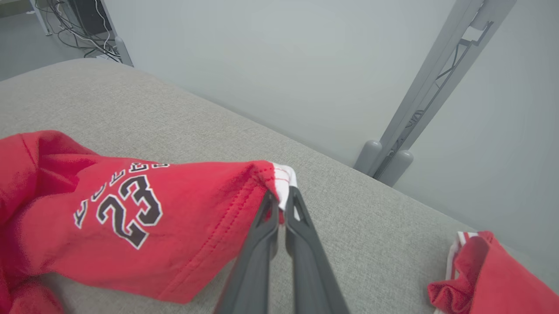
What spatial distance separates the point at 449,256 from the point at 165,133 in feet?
1.110

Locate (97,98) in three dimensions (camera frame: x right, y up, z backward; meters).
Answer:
(-0.265, 0.110, -0.304)

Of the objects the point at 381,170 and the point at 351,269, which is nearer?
the point at 351,269

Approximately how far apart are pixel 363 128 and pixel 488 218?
14.70 inches

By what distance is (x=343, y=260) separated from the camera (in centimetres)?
19.0

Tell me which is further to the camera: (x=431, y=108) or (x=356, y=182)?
(x=431, y=108)

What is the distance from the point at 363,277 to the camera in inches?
7.10

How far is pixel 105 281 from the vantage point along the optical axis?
126mm

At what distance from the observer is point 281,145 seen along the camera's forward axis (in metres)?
0.286

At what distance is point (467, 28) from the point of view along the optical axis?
13.07 inches

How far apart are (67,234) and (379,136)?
553mm

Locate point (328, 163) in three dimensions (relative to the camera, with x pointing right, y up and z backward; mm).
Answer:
(64, 14, -280)

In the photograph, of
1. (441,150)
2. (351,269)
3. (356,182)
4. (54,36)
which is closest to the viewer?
(351,269)

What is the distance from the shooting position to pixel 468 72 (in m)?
0.366

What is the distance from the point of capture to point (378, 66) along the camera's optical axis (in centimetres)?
42.8

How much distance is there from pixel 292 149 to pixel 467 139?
1.304 feet

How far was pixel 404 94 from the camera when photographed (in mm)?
435

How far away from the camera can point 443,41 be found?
0.356 m

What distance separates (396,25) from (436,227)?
0.359 meters

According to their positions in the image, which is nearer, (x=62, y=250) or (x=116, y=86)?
(x=62, y=250)

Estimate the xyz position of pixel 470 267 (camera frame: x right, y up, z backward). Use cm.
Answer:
(14.9, -7.4, -16.2)

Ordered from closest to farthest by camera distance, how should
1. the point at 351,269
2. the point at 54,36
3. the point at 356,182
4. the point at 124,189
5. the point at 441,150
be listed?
the point at 124,189
the point at 351,269
the point at 356,182
the point at 441,150
the point at 54,36

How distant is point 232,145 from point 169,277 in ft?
0.577
